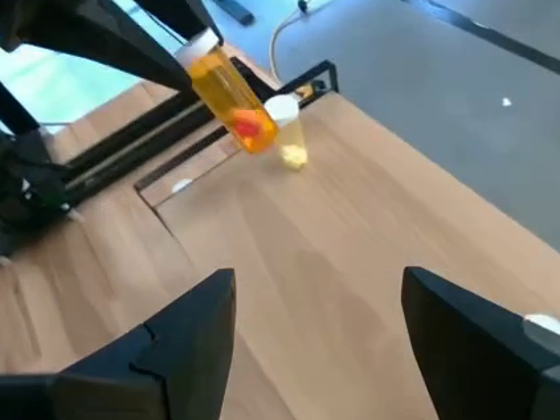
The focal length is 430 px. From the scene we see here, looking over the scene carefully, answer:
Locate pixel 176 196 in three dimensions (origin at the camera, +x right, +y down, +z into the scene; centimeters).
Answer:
(-8.9, -1.2, 37.3)

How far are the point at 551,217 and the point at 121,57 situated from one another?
1.48m

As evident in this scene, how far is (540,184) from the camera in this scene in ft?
4.61

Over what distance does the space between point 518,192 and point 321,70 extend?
1.27 meters

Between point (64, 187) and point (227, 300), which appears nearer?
point (227, 300)

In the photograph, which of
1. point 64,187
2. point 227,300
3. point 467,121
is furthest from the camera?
point 467,121

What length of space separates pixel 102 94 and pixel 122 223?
1.87m

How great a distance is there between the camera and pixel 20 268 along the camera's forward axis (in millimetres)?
559

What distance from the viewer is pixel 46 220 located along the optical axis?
0.58m

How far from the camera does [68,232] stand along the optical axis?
1.893ft

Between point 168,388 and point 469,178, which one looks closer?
point 168,388

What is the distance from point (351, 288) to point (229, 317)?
0.20m

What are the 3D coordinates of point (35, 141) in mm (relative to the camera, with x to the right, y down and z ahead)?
(-380, -107, 666)

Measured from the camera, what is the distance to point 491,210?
29.8 centimetres

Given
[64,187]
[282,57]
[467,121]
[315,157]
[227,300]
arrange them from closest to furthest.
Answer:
[227,300] < [315,157] < [64,187] < [467,121] < [282,57]

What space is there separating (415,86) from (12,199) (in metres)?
1.59

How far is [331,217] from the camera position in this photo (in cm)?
32.3

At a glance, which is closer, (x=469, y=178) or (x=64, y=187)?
(x=64, y=187)

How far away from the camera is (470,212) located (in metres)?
0.30

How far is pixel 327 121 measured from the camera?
1.260ft

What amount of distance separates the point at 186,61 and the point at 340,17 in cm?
216.7

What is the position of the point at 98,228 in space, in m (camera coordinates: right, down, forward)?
(-0.241, 0.025, 0.570)

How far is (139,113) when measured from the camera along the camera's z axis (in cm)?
68.3
